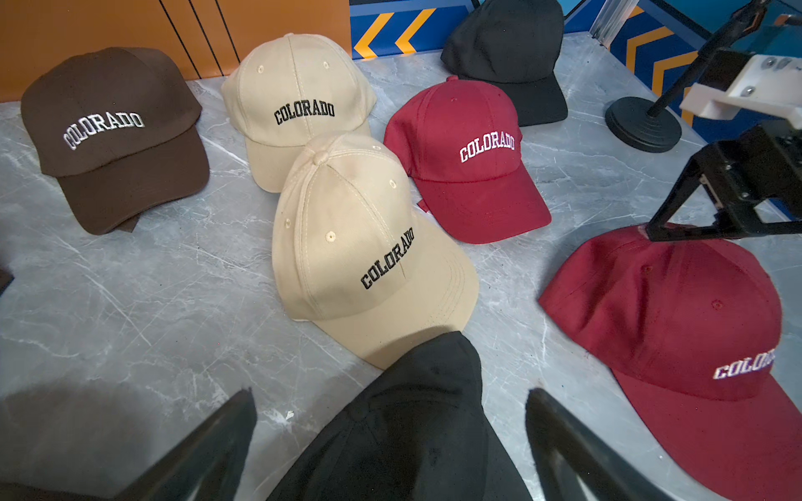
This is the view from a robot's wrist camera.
**Sweeping across the picture rightward, which of the beige cap seen at (296,92) or the brown cap seen at (112,108) gets touched last?**
The beige cap.

**Taking horizontal pixel position as a number rising toward the right, does the brown cap seen at (112,108) score lower than the beige cap seen at (296,92)?**
Yes.

